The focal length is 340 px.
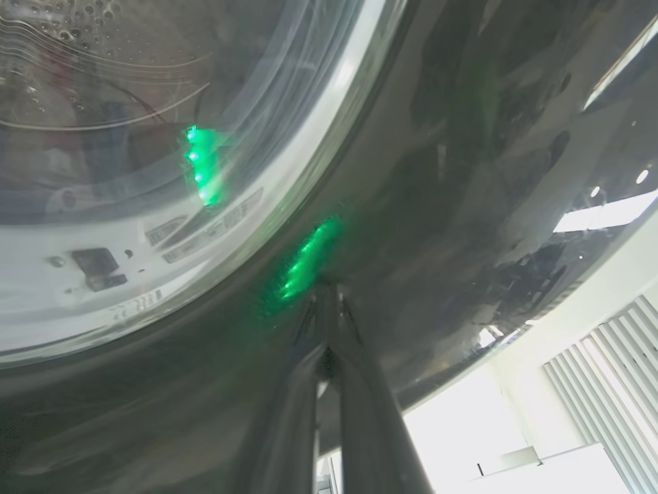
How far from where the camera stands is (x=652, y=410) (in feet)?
5.42

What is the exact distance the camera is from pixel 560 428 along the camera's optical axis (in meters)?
2.09

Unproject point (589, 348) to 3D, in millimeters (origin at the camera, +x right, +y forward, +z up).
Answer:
(1538, 1974, -599)

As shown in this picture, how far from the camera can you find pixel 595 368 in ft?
6.37

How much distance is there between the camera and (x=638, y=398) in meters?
1.72

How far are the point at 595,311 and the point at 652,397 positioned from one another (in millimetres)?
480

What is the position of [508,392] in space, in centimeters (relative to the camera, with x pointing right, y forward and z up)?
(128.9, 243.2, -104.5)

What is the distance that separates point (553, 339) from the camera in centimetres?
214.9

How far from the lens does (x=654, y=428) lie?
163.3 cm

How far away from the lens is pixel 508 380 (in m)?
2.44

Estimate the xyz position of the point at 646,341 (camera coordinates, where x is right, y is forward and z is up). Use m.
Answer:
(1.632, 1.688, -0.486)

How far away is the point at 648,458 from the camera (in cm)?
163.7

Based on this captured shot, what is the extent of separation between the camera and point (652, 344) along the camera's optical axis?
1668 millimetres
